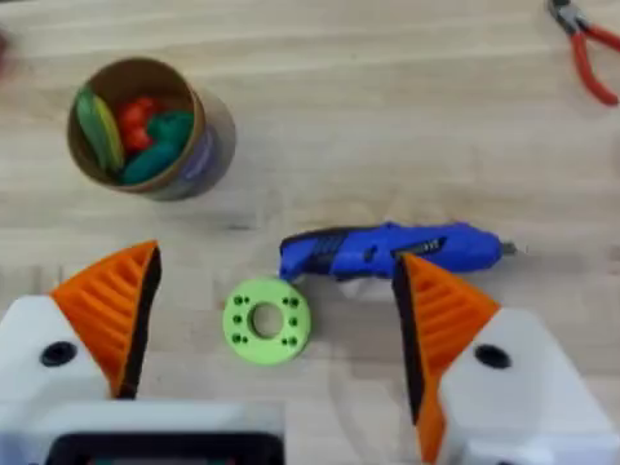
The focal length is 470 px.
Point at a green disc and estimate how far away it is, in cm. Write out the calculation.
Pixel: (262, 291)
Edge pixels: (222, 321), (310, 321)
Span in the image = 310 - 222 = 88 px
Physical span ≈ 8.9 cm
Distance from the camera = focal length * physical span / span in the image = 470 * 8.9 / 88 = 47.5 cm
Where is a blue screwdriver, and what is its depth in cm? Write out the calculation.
Pixel: (346, 253)
Edge pixels: (280, 253), (515, 246)
Span in the image = sqrt((515 - 280)^2 + (253 - 246)^2) = 235 px
Physical span ≈ 22.0 cm
Distance from the camera = focal length * physical span / span in the image = 470 * 22.0 / 235 = 44.0 cm
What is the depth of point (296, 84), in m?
0.53
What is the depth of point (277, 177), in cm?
51.6
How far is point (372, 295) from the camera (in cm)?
47.2
